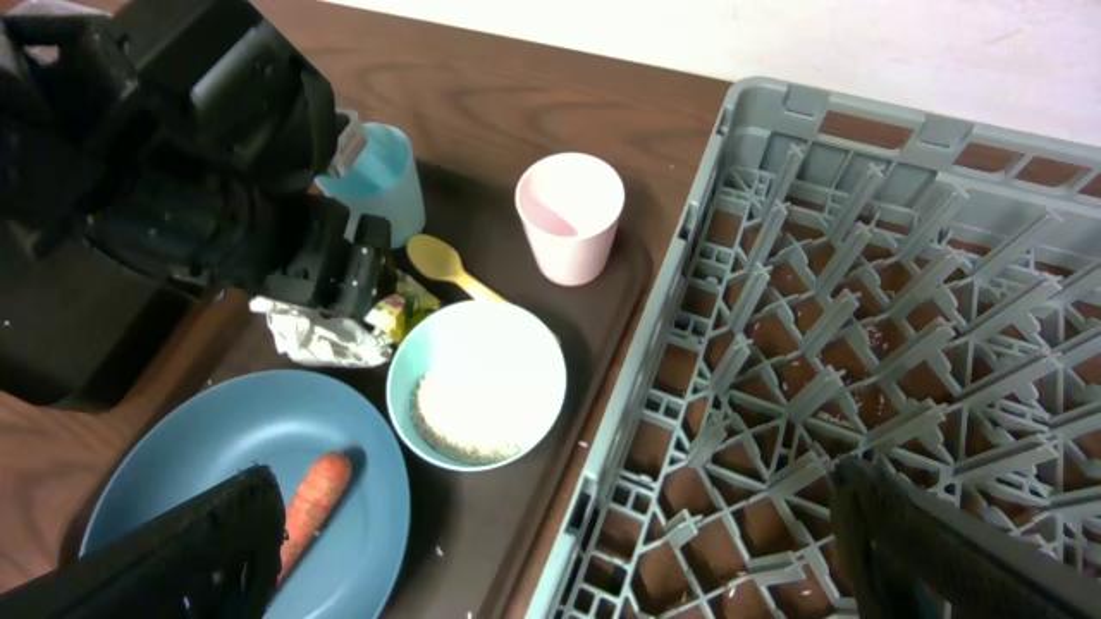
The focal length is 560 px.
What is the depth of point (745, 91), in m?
0.42
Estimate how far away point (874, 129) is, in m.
0.41
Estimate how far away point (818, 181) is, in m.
0.47
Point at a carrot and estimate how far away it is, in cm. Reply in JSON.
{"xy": [319, 492], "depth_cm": 36.4}
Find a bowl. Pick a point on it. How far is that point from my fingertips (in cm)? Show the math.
Where the fingertips would meet: pixel (543, 511), depth ≈ 9.5 cm
Bowl: pixel (487, 349), depth ≈ 41.7 cm
Ahead = object depth − fingertip depth = 41.7 − 9.5 = 32.2 cm
Right of the fingertips ≈ -4.2 cm
Down from the fingertips ≈ -0.3 cm
Distance = √(ahead² + right² + down²) = √(32.2² + (-4.2)² + (-0.3)²) = 32.5 cm
